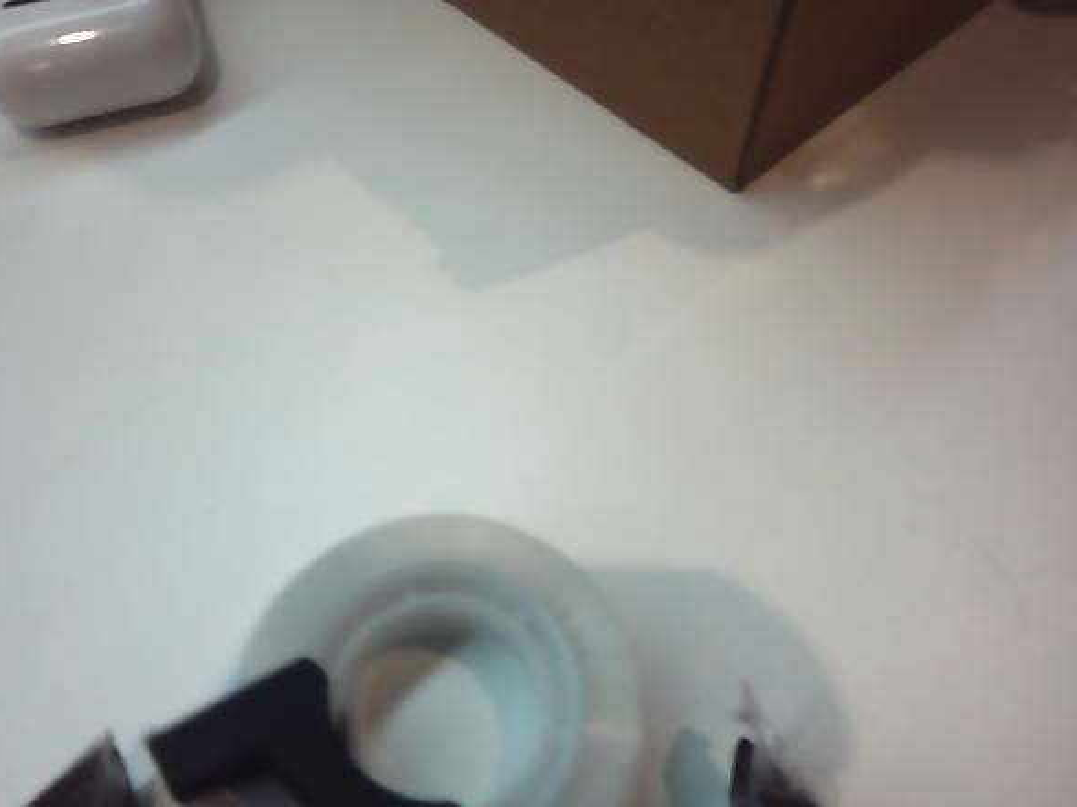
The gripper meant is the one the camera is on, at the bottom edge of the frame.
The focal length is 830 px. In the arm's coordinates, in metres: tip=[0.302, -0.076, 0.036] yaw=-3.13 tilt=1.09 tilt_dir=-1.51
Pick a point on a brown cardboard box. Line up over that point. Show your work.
Brown cardboard box: at (729, 81)
Where the gripper would land: (430, 784)
Offset right in the image ≈ 0.045 m
Offset up in the image ≈ 0.109 m
Image right, in the arm's axes = (cos(yaw), sin(yaw)) = (cos(-3.13), sin(-3.13)) = (-1.000, -0.012)
Image up, in the arm's axes = (-sin(yaw), cos(yaw)) = (0.012, -1.000)
Move = offset right · image right + offset up · image up = 0.045 · (-1.000, -0.012) + 0.109 · (0.012, -1.000) = (-0.044, -0.110) m
Target = tip + move = (0.302, -0.076) + (-0.044, -0.110) = (0.258, -0.186) m
Distance to move = √((-0.044)² + (-0.110)²) = 0.118 m
Lined up to begin with (within 0.02 m)? 0.118 ≥ 0.02, so no
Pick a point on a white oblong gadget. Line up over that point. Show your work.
White oblong gadget: at (55, 63)
Where the gripper would land: (430, 784)
Offset right in the image ≈ -0.076 m
Offset up in the image ≈ 0.121 m
Image right, in the arm's axes = (cos(yaw), sin(yaw)) = (cos(-3.13), sin(-3.13)) = (-1.000, -0.012)
Image up, in the arm's axes = (-sin(yaw), cos(yaw)) = (0.012, -1.000)
Move = offset right · image right + offset up · image up = -0.076 · (-1.000, -0.012) + 0.121 · (0.012, -1.000) = (0.077, -0.120) m
Target = tip + move = (0.302, -0.076) + (0.077, -0.120) = (0.379, -0.196) m
Distance to move = √(0.077² + (-0.120)²) = 0.143 m
Lined up to begin with (within 0.02 m)? 0.143 ≥ 0.02, so no
